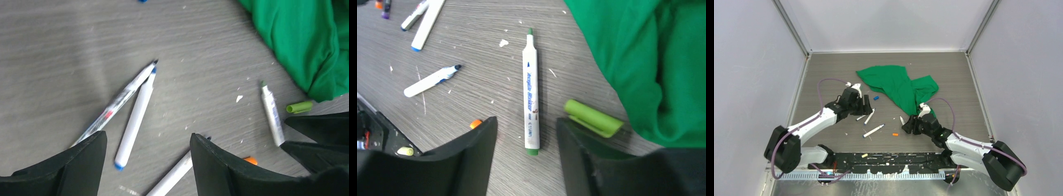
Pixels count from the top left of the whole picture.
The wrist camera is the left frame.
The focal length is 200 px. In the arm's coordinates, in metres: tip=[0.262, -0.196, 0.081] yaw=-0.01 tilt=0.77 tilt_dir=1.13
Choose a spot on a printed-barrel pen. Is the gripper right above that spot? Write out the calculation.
Printed-barrel pen: pixel (117, 104)
Spot straight below the gripper: (123, 119)
Gap right in the picture ≈ -0.008 m
Gap up in the picture ≈ 0.017 m
Picture right, in the arm's axes = (cos(yaw), sin(yaw)) = (cos(-0.01), sin(-0.01)) = (1.000, -0.010)
Picture up, in the arm's axes = (-sin(yaw), cos(yaw)) = (0.010, 1.000)
Move = gap right × picture right + gap up × picture up = -0.008 × (1.000, -0.010) + 0.017 × (0.010, 1.000) = (-0.008, 0.017) m
Goal = tip + move = (0.262, -0.196) + (-0.008, 0.017) = (0.254, -0.179) m
Distance to move = √((-0.008)² + 0.017²) = 0.019 m
Lined up (within 0.02 m)? 0.019 < 0.02, so yes
